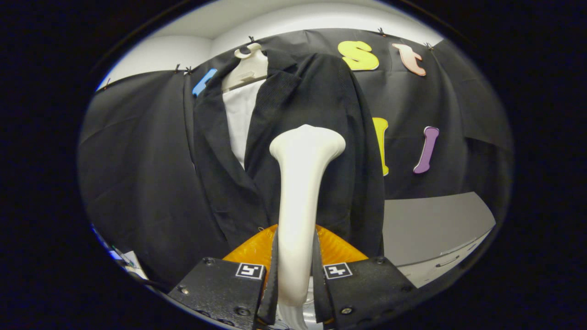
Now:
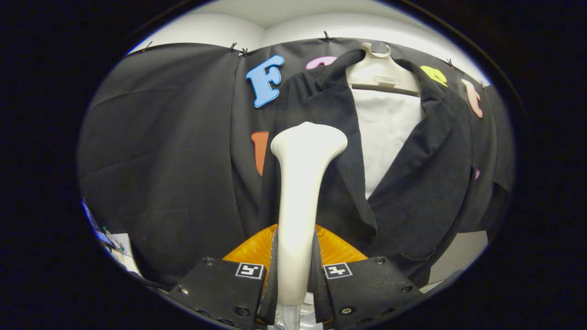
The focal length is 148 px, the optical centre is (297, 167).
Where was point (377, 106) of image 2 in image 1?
[237, 99]
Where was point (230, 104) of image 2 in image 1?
[184, 119]
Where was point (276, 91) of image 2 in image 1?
hidden
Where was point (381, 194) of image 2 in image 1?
[249, 158]
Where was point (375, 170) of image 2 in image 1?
[242, 143]
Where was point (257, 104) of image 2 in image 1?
hidden
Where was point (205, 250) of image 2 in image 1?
[198, 252]
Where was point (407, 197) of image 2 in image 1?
[267, 156]
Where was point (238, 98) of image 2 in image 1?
[189, 113]
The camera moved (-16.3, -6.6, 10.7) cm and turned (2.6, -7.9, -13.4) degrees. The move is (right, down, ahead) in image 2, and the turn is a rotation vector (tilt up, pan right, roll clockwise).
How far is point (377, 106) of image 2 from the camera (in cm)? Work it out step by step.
Same point in image 1: (237, 99)
Lens distortion: too large to triangulate
Depth by eye: about 17.2 cm
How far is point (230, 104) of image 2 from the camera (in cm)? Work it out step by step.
Same point in image 1: (184, 119)
Lens distortion: too large to triangulate
Depth by eye: about 72.1 cm
